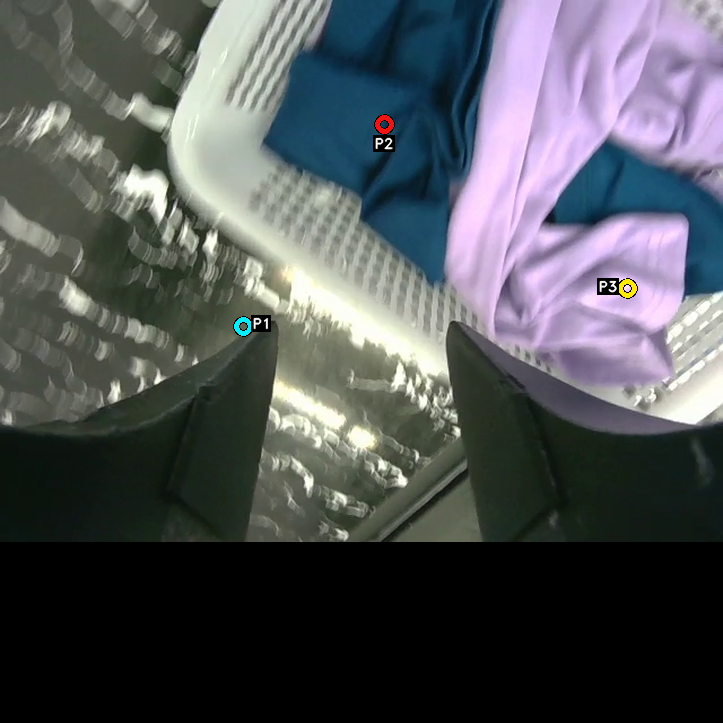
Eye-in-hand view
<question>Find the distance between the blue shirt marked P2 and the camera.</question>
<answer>24.9 cm</answer>
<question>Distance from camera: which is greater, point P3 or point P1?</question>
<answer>point P1</answer>
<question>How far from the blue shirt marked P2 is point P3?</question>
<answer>17.9 cm</answer>
